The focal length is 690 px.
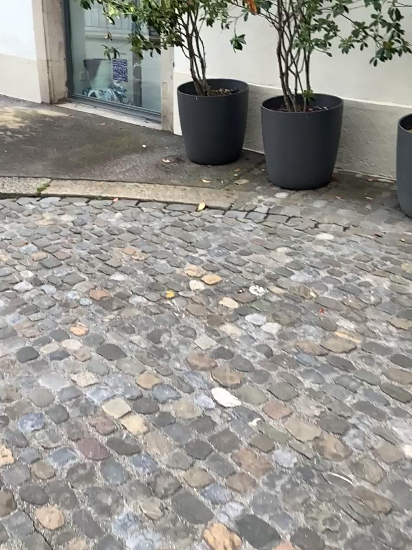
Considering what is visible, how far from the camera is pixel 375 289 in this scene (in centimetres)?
330

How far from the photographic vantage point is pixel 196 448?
7.47ft

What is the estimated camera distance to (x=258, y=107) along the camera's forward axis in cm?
496

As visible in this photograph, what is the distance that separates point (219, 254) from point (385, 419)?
152 centimetres

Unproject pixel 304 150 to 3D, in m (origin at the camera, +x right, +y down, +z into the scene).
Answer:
(0.63, -0.80, 4.42)

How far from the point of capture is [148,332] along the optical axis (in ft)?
9.78

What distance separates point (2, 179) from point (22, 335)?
223 centimetres

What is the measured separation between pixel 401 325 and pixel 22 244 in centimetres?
212

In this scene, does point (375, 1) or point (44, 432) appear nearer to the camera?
point (44, 432)

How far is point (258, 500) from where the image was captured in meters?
2.06

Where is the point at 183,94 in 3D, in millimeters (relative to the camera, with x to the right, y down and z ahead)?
(-156, -1282, 4876)

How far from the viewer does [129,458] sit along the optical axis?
2.24 meters

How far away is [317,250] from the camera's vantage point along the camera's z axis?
372 centimetres

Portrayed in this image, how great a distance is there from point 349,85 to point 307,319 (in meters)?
2.31

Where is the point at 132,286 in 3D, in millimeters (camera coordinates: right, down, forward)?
(-361, 56, 3376)

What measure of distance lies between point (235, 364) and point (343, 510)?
2.71 feet

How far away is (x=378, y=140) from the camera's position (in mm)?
4649

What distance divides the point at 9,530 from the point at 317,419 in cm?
106

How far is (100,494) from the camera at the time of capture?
6.90 feet
